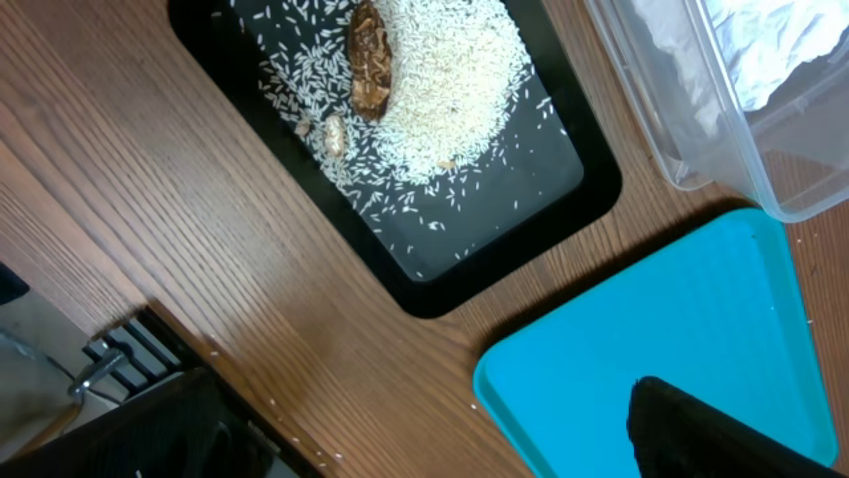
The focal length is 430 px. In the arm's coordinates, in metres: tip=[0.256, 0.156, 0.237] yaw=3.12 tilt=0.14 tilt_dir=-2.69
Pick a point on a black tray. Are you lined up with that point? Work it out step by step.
Black tray: at (535, 203)
Where the gripper would land: (383, 162)
Offset right in the image ~ 0.119 m
Offset up in the image ~ -0.035 m
Image right, in the arm's axes = (cos(yaw), sin(yaw)) = (cos(3.12), sin(3.12)) = (-1.000, 0.022)
Image up, in the arm's axes = (-sin(yaw), cos(yaw)) = (-0.022, -1.000)
Move = offset right * image right + offset up * image up = 0.119 * (-1.000, 0.022) + (-0.035) * (-0.022, -1.000) = (-0.118, 0.038) m
Target = tip + move = (0.256, 0.156) + (-0.118, 0.038) = (0.138, 0.194) m
Length of the move = sqrt((-0.118)**2 + 0.038**2) = 0.124 m
Lined up (within 0.02 m)? 0.124 >= 0.02, so no
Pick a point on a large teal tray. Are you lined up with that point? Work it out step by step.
Large teal tray: at (694, 320)
Where the gripper would land: (383, 162)
Offset right in the image ~ 0.291 m
Offset up in the image ~ -0.158 m
Image right, in the arm's axes = (cos(yaw), sin(yaw)) = (cos(3.12), sin(3.12)) = (-1.000, 0.022)
Image up, in the arm's axes = (-sin(yaw), cos(yaw)) = (-0.022, -1.000)
Move = offset right * image right + offset up * image up = 0.291 * (-1.000, 0.022) + (-0.158) * (-0.022, -1.000) = (-0.288, 0.164) m
Target = tip + move = (0.256, 0.156) + (-0.288, 0.164) = (-0.032, 0.320) m
Length of the move = sqrt((-0.288)**2 + 0.164**2) = 0.331 m
Lined up (within 0.02 m)? 0.331 >= 0.02, so no
